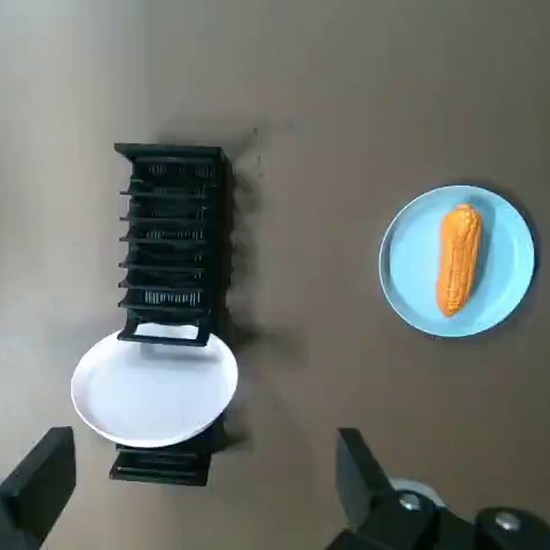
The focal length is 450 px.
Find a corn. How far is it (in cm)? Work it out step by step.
Position in the image: (458, 229)
Endpoints: (455, 313), (463, 204)
Size in pixels = sqrt((463 - 455)^2 + (313 - 204)^2) = 109 px
Real size ≈ 13.1 cm
Depth = focal length * real size / size in pixels = 450 * 13.1 / 109 = 54.1 cm
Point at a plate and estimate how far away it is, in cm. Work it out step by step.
Position in the image: (410, 243)
Endpoints: (379, 261), (534, 261)
Size in pixels = 534 - 379 = 155 px
Real size ≈ 18.3 cm
Depth = focal length * real size / size in pixels = 450 * 18.3 / 155 = 53.1 cm
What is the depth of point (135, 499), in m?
0.623
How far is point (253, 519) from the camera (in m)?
0.614
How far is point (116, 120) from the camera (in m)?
0.564
